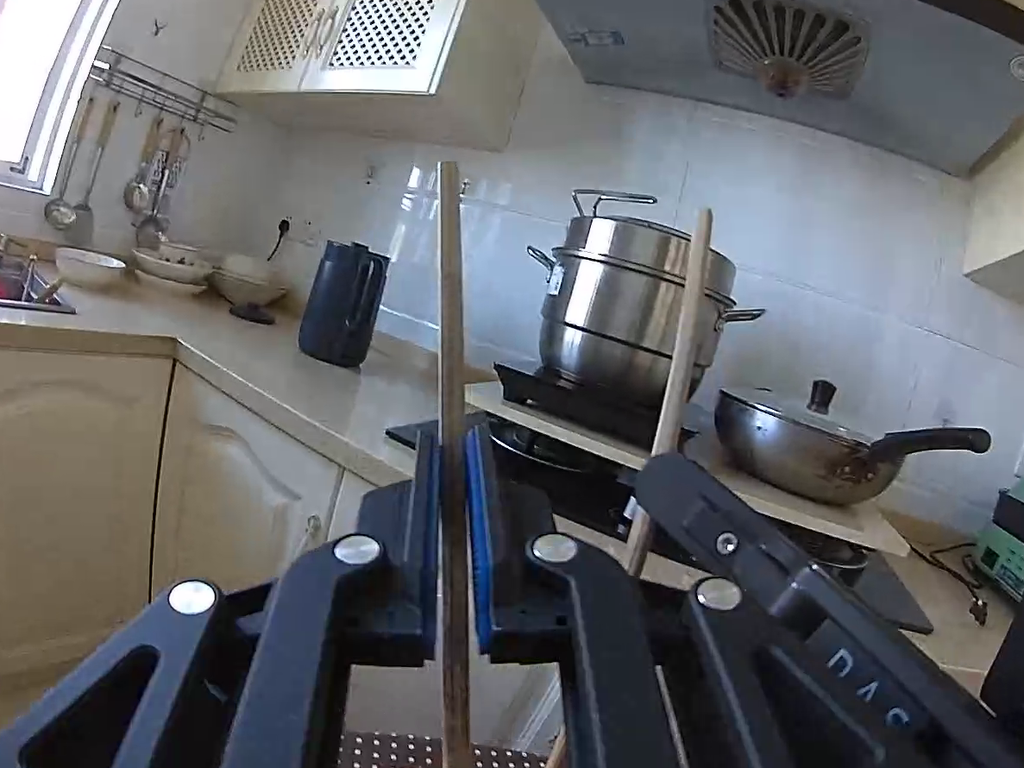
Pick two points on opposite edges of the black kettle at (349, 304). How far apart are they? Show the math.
Real size: about 14.1 cm
Endpoints: (308, 294), (378, 311)
Size in pixels = sqrt((378 - 308)^2 + (311 - 294)^2) = 72 px
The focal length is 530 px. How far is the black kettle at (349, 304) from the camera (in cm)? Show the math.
Distance = focal length * real size / size in pixels = 530 * 14.1 / 72 = 103.8 cm
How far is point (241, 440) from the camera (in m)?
0.734
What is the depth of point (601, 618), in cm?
6.1
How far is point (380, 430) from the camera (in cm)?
70.0
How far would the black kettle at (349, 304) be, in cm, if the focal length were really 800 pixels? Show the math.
Distance = focal length * real size / size in pixels = 800 * 14.1 / 72 = 156.7 cm
